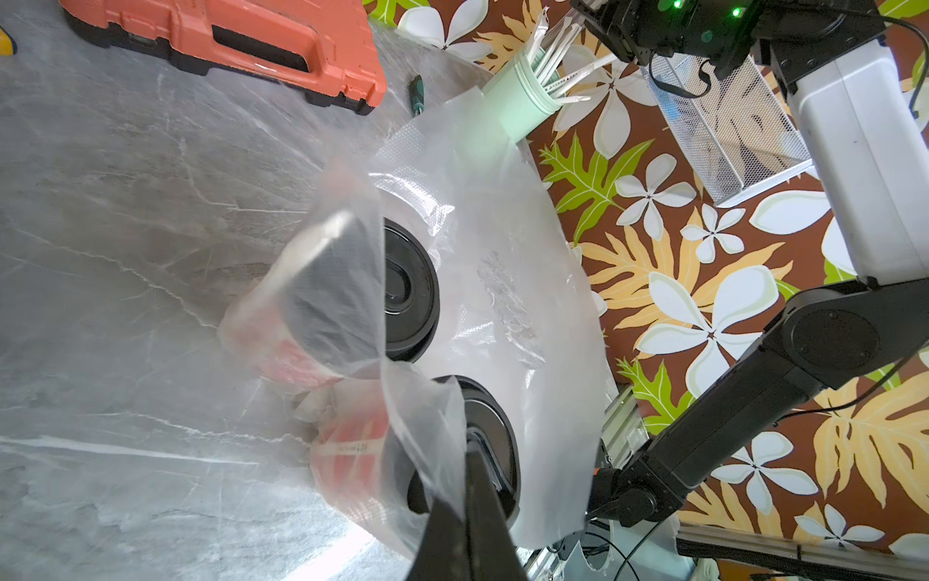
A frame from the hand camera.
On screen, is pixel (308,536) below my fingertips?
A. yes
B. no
A
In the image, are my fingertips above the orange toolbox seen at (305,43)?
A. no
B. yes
A
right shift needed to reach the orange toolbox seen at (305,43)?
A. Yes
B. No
B
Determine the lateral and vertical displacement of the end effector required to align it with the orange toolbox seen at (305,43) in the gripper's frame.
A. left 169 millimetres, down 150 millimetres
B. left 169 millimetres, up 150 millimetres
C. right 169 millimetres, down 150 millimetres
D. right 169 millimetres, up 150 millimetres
B
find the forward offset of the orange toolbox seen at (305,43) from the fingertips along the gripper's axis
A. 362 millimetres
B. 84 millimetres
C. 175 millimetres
A
